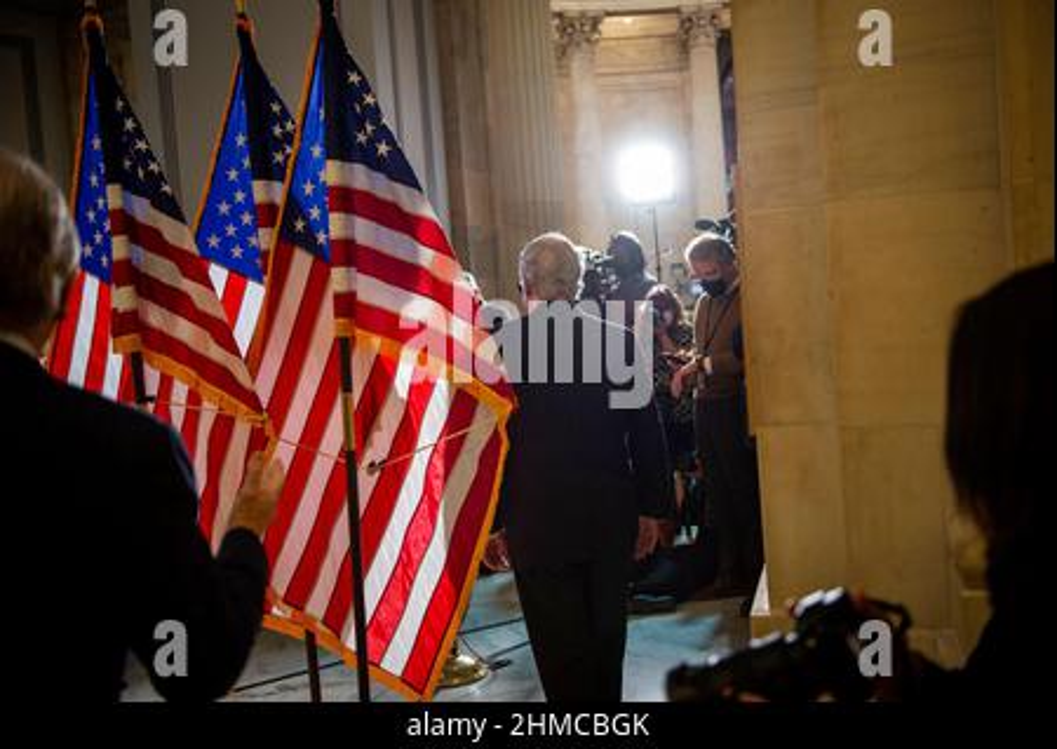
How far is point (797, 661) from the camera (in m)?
1.552
